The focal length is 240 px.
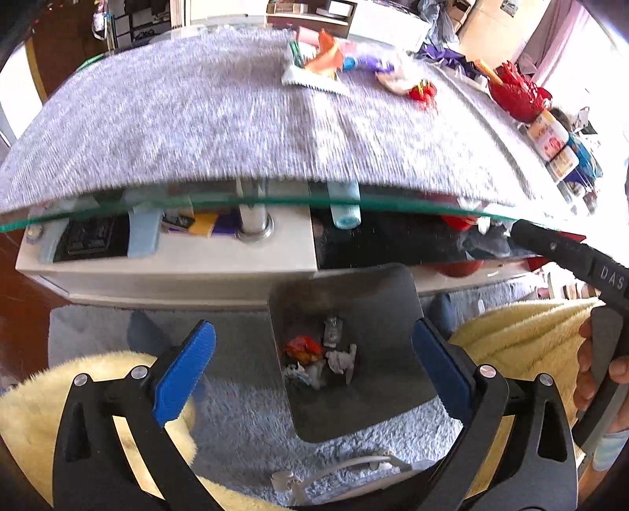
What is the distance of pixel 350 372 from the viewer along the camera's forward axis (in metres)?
0.434

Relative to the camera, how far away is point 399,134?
0.190 metres

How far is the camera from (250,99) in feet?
0.576

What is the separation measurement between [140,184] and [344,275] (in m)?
0.238

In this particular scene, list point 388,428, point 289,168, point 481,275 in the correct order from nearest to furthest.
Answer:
point 289,168
point 388,428
point 481,275

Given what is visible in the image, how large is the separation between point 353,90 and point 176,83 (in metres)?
0.191

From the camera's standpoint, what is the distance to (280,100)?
18.1 centimetres

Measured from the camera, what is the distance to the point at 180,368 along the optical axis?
71 millimetres

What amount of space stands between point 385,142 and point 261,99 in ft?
0.373

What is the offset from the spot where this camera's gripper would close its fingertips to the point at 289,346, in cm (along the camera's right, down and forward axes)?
(-5.0, 14.2, 30.4)

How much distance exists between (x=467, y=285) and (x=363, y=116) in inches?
22.14

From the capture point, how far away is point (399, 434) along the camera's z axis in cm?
40.4

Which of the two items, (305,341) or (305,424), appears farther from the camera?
(305,341)

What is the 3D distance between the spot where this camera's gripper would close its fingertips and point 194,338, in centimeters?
6.6

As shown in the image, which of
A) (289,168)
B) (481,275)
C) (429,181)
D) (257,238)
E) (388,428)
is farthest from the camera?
(481,275)

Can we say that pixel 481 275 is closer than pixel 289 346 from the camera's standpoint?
No

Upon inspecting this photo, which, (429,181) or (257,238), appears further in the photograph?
(257,238)

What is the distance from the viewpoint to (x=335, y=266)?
1.031 ft

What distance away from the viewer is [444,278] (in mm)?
518

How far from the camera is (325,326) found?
465mm

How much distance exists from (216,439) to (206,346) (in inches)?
16.93

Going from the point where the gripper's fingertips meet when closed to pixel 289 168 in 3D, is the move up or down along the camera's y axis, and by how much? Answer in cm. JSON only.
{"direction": "up", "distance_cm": 8.8}

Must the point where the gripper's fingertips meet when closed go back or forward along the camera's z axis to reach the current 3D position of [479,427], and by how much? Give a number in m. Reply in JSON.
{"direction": "back", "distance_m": 0.092}

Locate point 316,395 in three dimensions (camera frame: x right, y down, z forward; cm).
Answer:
(0.2, 26.9, 40.2)

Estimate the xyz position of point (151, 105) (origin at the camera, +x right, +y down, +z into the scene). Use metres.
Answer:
(-0.155, -0.140, 0.157)

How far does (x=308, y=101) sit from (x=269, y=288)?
249 mm

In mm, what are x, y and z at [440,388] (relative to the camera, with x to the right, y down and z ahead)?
(47, 52, 73)
